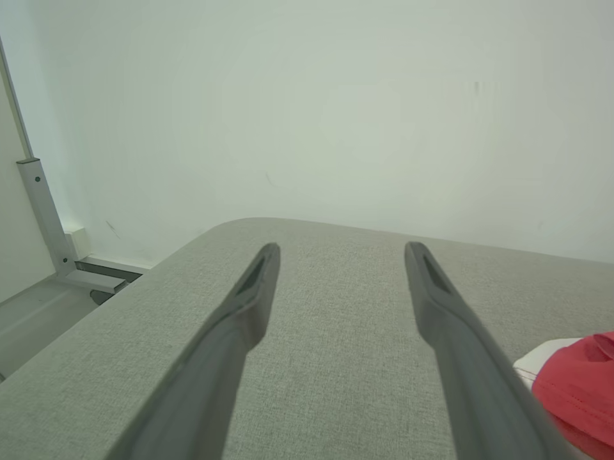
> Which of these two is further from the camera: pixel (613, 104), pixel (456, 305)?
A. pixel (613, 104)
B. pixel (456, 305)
A
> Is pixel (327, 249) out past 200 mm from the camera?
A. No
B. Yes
B
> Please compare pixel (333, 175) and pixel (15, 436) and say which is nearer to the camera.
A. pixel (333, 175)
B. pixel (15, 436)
B
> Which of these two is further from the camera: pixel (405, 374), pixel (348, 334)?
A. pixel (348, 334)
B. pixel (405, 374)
A
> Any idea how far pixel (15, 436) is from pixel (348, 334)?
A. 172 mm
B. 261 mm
B
